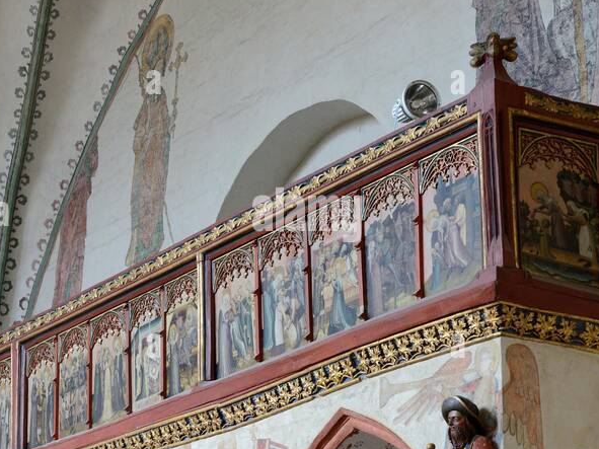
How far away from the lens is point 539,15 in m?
12.0

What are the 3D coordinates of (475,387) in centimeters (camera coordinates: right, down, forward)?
(97, 89, 864)

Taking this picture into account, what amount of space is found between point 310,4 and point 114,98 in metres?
3.77

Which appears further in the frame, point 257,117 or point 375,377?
point 257,117

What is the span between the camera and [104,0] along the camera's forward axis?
1819 centimetres

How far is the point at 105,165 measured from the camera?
17907 mm

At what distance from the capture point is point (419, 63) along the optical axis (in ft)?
43.6

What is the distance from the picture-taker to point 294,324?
412 inches

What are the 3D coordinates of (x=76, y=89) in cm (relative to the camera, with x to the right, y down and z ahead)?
(-259, -157, 1846)

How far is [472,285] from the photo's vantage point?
346 inches

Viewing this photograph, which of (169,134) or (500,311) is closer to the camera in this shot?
(500,311)

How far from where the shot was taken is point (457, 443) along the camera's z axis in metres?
8.49

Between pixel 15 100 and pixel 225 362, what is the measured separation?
8.41 meters

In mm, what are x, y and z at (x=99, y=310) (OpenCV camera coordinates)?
(-1628, 703, 12901)

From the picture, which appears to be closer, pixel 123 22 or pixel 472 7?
pixel 472 7

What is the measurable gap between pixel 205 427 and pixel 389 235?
7.56 feet

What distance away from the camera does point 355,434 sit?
979cm

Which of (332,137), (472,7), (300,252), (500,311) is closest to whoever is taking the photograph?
(500,311)

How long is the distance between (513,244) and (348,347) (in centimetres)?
140

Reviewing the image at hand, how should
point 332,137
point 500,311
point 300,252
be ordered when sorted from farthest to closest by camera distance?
1. point 332,137
2. point 300,252
3. point 500,311

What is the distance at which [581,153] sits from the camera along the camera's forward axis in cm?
943

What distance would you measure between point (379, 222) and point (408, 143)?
55cm

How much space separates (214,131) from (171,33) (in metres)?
1.77
